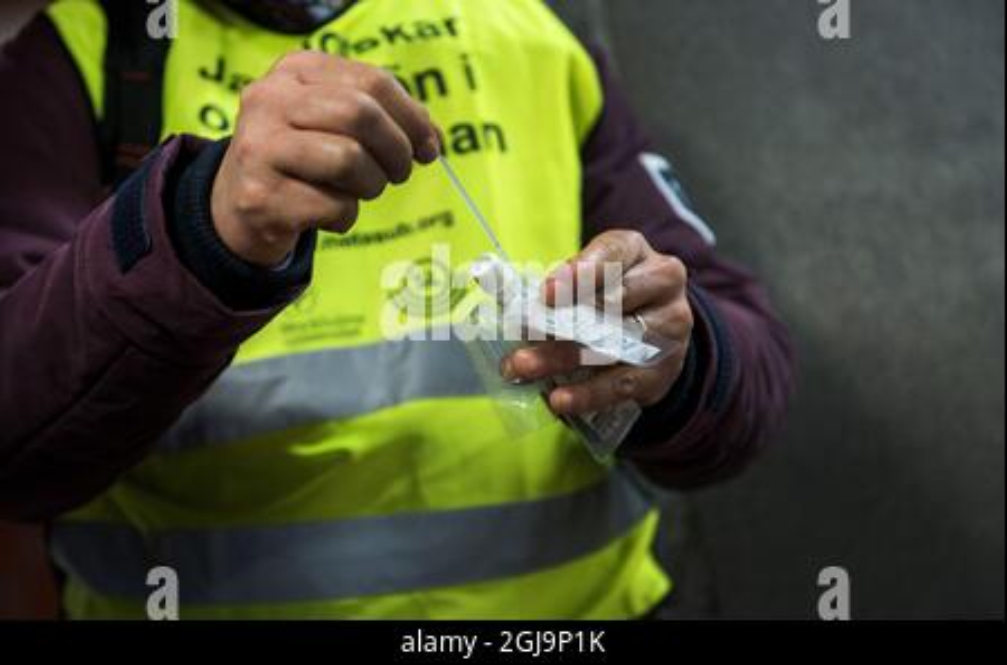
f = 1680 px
(1) Is the spot at column 433, row 231 in excess of 3 meters from the lens?
Solution: Nope
(2) hey which is further back, the spot at column 788, row 247 or the reflective stripe on vest @ column 352, row 549
Solution: spot at column 788, row 247
(3) Quick one: depth of the clear plastic bag? Report lengths in meters. Just the number.
Solution: 0.95
(4) Please tell me the depth of the spot at column 195, row 464 as seen from the camera. Report lengths in meters. Just the number.
Solution: 1.23
